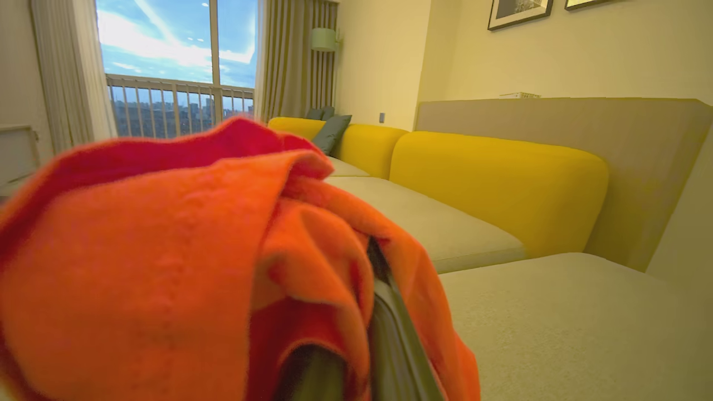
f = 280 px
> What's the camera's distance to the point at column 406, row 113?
Estimated at 2.312 metres.
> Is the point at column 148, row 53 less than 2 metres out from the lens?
No.
